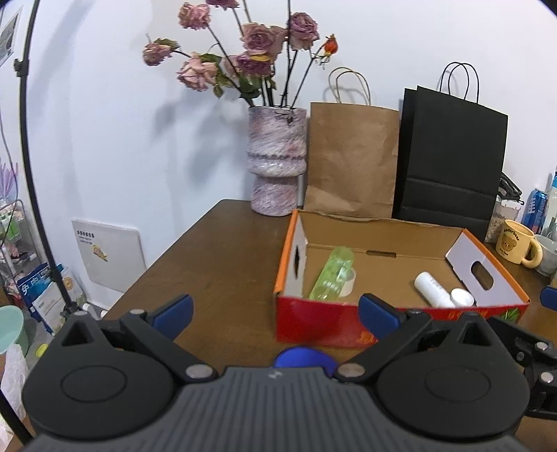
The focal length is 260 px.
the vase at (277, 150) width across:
0.124 m
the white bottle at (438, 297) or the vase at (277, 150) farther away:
the vase
